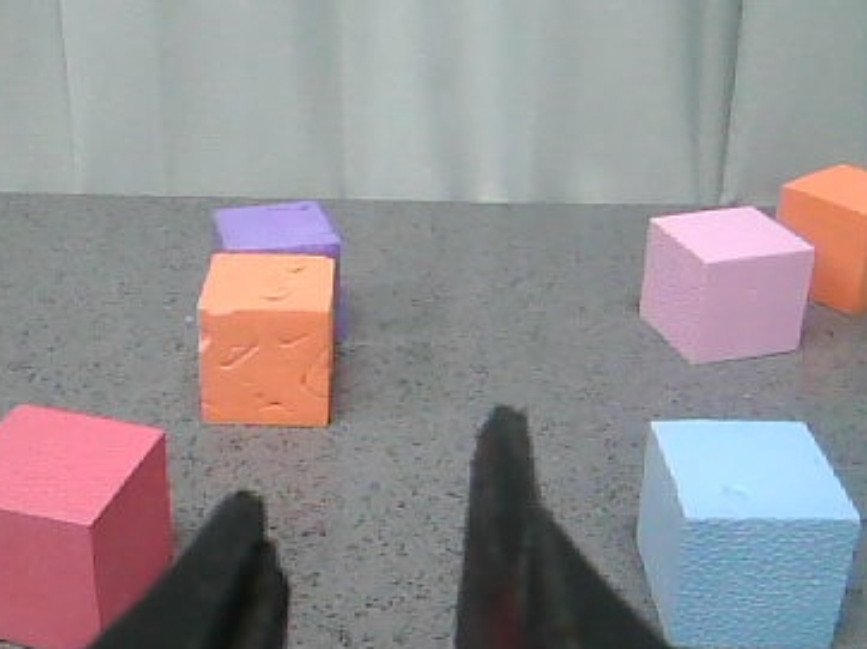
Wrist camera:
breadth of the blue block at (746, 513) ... 8.6 centimetres
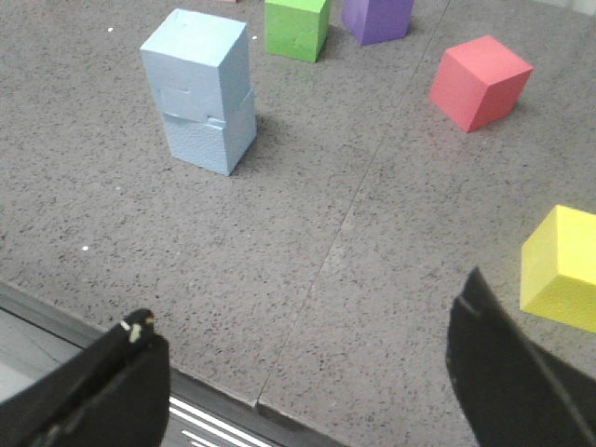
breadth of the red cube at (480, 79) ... 9.1 centimetres
